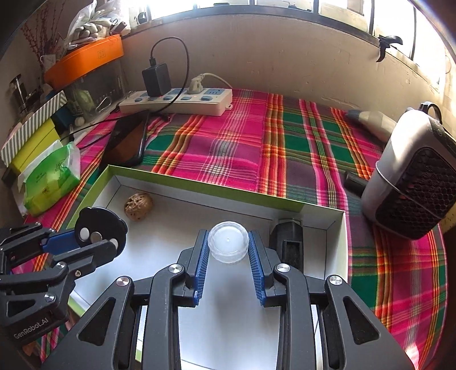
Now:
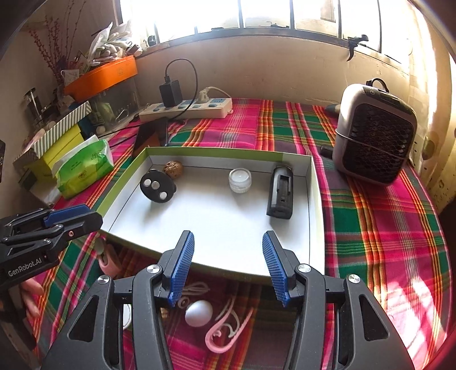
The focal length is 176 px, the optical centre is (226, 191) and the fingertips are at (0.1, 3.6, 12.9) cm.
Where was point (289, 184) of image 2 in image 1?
[300, 253]
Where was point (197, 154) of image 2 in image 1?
[174, 182]
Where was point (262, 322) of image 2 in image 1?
out of view
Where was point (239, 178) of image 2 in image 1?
[227, 244]
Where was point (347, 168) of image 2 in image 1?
[378, 220]
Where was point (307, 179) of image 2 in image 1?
[329, 235]
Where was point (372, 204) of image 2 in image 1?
[394, 265]
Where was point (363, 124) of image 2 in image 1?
[416, 173]
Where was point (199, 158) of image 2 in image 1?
[177, 188]
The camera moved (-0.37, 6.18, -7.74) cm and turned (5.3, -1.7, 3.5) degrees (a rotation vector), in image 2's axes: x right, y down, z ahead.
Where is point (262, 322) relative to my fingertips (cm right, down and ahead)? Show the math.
Same point in image 1: out of view, so can't triangulate
Depth ≈ 11.4 cm
Right of the camera ≈ 2.9 cm
Down from the camera ≈ 11.0 cm
From the fingertips = (right, down, depth) − fingertips = (2.9, 11.0, 11.4) − (0.1, 3.6, 12.9) = (2.8, 7.4, -1.5) cm
Would the fingertips close on that exact spot? no
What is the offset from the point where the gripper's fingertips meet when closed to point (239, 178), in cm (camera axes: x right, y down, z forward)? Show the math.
Same point in image 1: (227, 244)
Lens distortion: small
With the camera's turn undone = (227, 244) rotated by (-5.3, 1.7, -3.5) degrees = (236, 262)
Disparity in y = 262 − 178 = 84 px
Pixels from centre = 262 − 191 = 71 px
Depth = (focal length × move down − pixels from centre × move ahead) ÷ disparity = (176 × 6.18 − 71 × (-7.74)) ÷ 84 = (1087.68 − (-549.54)) ÷ 84 = 1637.22 ÷ 84 = 19.5 cm
Right of the camera = (x − centre x) × depth ÷ focal length = (239 − 226) × 19.5 ÷ 176 = 1.4 cm
Down from the camera = (y − centre y) × depth ÷ focal length = (178 − 191) × 19.5 ÷ 176 = -1.4 cm
From the fingertips = (right, down, depth) − fingertips = (1.4, -1.4, 19.5) − (0.1, 3.6, 12.9) = (1.3, -5.0, 6.6) cm
Would the fingertips close on that exact spot? no
